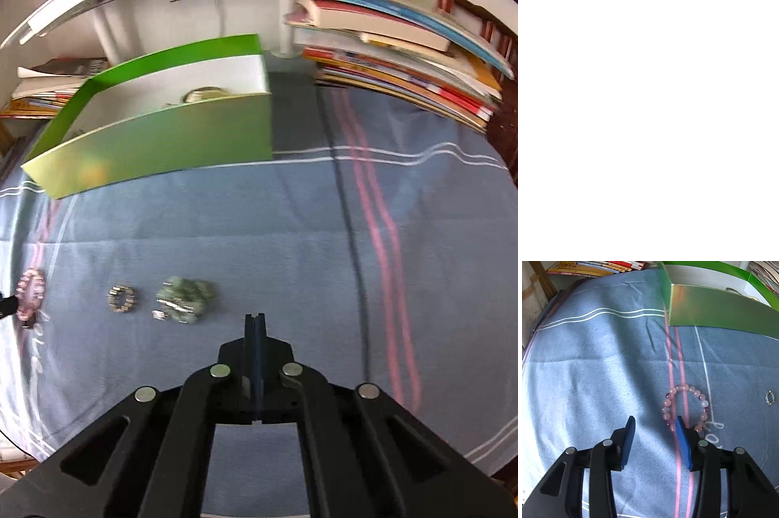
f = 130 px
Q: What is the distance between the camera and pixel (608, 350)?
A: Roughly 162 millimetres
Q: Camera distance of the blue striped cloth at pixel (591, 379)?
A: Roughly 154 millimetres
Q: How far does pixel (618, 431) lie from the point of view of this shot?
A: Roughly 89 millimetres
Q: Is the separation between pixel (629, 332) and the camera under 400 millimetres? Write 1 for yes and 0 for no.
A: 1
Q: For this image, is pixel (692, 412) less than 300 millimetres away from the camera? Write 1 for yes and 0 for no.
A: 1
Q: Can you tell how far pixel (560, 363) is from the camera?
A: Roughly 167 millimetres
